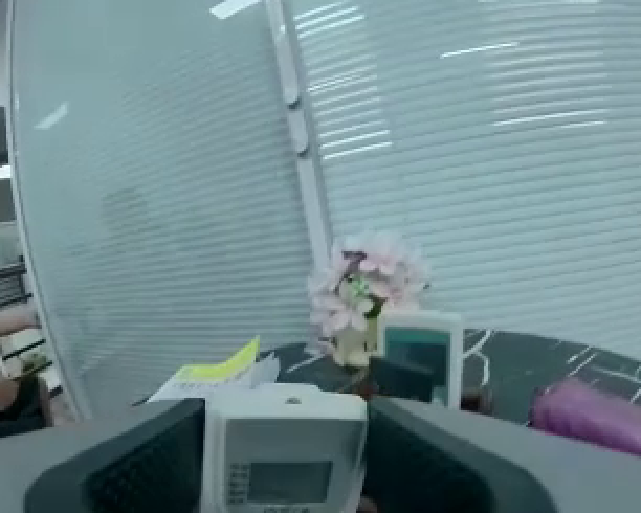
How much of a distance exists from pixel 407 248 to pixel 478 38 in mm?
417

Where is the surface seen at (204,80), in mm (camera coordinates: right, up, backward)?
(-252, 395, -618)

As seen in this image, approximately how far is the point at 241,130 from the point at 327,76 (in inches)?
8.24

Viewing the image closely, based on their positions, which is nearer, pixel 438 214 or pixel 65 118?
pixel 438 214

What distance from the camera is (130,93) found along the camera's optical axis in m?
0.66

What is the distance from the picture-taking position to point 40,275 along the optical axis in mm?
882

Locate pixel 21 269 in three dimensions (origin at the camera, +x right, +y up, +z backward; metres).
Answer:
(-2.031, -0.101, -1.617)

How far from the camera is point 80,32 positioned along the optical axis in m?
0.66

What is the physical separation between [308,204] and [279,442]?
1.755 feet

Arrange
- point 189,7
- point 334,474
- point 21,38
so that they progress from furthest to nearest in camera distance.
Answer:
point 21,38 > point 189,7 > point 334,474

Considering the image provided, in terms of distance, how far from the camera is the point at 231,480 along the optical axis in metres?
0.09

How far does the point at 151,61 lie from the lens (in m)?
0.63

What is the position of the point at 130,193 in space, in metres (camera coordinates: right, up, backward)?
(-0.485, 0.162, -0.717)

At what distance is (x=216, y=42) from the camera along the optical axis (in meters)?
0.59

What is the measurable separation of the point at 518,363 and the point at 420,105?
45.5 centimetres

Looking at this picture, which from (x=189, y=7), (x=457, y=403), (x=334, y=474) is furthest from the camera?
(x=189, y=7)

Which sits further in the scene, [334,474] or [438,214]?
[438,214]

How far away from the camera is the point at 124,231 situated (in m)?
0.74

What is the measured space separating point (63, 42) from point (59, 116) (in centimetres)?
24.6

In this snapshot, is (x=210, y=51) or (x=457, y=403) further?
(x=210, y=51)

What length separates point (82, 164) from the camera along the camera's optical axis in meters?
0.74

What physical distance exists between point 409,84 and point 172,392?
66.9 centimetres

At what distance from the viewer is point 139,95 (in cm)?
65.8
